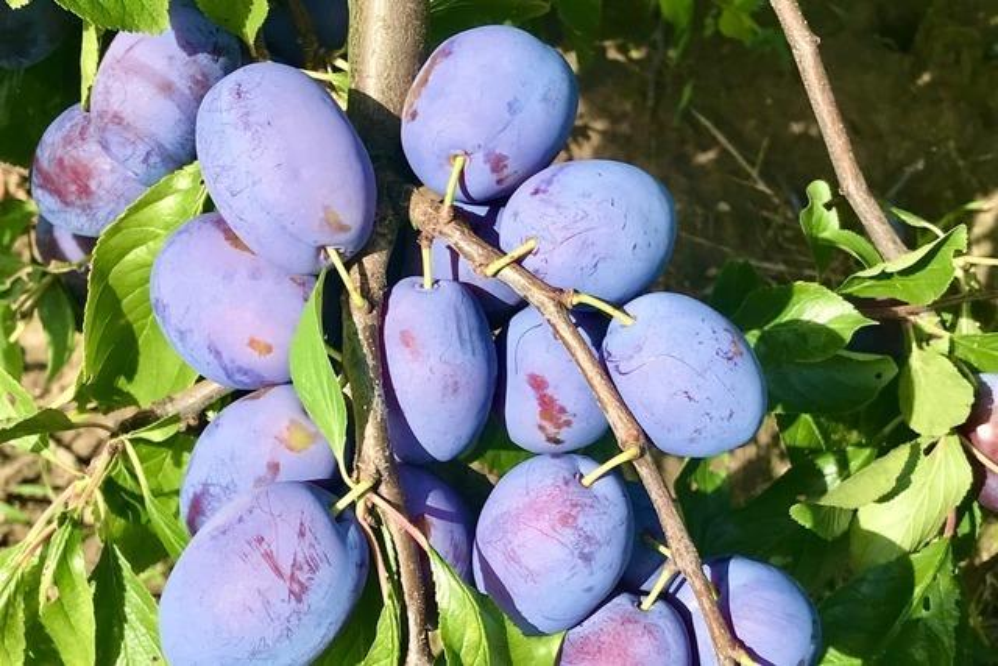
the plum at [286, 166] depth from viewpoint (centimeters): 40.6
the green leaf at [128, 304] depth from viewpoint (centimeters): 48.5
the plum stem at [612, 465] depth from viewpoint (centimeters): 41.0
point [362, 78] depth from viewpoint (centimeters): 45.6
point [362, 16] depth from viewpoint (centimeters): 45.9
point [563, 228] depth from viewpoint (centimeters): 41.9
